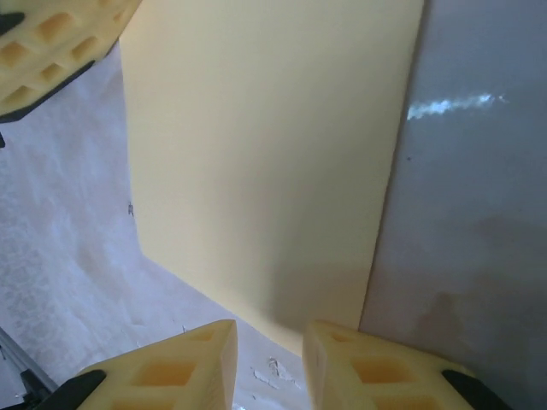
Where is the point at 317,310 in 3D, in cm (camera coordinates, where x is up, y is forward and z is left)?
(-2.6, 8.5, -1.1)

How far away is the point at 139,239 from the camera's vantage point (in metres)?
0.14

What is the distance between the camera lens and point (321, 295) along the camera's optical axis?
3.28 inches

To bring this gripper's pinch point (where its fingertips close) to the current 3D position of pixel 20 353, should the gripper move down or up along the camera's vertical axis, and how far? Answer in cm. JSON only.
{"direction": "down", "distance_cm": 15.4}

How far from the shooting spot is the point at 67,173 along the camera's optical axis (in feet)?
0.55

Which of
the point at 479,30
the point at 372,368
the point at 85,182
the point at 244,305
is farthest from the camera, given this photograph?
the point at 85,182

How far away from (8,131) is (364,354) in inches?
9.53

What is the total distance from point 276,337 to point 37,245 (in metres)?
0.22

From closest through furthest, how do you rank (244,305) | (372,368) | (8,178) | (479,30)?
(479,30), (372,368), (244,305), (8,178)

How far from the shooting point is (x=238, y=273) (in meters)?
0.10

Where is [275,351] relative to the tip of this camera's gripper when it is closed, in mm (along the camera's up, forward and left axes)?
(-8, 8, 0)

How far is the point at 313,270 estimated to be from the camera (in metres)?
0.08

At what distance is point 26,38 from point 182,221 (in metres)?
0.06

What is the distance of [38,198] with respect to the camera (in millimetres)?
206

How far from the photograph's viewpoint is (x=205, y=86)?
8.8 centimetres

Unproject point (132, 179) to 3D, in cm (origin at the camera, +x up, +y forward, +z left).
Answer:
(1.1, 12.6, 5.3)

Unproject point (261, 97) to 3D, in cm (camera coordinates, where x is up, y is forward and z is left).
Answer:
(2.5, 7.7, 0.3)

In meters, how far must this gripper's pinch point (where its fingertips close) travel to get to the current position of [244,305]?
0.02

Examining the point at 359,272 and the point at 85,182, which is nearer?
the point at 359,272

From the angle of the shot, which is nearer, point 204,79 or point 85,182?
point 204,79

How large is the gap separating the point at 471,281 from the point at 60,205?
200mm

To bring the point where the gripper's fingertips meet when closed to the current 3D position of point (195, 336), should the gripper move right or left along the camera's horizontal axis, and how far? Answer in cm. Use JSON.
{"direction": "left", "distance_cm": 1.9}

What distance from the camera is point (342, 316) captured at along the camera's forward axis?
0.266ft

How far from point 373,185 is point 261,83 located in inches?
1.35

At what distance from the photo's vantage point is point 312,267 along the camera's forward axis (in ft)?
0.27

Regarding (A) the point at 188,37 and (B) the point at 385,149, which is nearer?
(B) the point at 385,149

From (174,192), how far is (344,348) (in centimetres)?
7.1
